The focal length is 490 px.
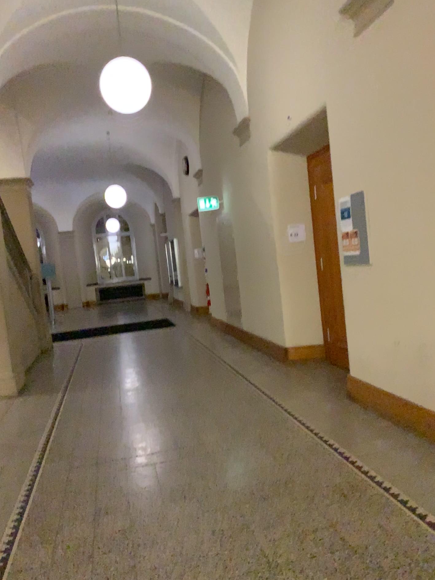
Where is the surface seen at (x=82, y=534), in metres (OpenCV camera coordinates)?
(-0.73, 1.32, 2.64)

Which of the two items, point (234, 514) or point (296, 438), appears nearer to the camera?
point (234, 514)

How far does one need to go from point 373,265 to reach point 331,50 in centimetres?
184

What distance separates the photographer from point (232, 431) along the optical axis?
393 centimetres

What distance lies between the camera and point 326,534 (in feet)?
7.93

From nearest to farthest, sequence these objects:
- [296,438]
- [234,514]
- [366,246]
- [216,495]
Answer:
[234,514] → [216,495] → [296,438] → [366,246]

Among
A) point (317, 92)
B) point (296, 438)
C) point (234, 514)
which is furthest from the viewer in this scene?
point (317, 92)

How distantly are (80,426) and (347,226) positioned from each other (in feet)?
9.57

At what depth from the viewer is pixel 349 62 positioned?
12.7ft

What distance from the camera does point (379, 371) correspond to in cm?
403

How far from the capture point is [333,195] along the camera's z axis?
14.4 feet

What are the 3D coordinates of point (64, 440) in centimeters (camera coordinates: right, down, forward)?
(-127, 124, 405)

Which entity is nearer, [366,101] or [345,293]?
[366,101]

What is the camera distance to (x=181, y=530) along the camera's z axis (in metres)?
2.58

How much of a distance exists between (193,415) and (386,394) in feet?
5.45

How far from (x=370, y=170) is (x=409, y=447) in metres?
2.05

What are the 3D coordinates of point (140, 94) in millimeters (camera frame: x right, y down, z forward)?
(-770, -1945, 4845)

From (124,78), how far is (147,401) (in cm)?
317

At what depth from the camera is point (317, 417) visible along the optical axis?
4040 mm

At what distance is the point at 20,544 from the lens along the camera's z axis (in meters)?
2.63

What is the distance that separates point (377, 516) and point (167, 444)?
1.73 meters

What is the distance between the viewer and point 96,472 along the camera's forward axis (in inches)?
134
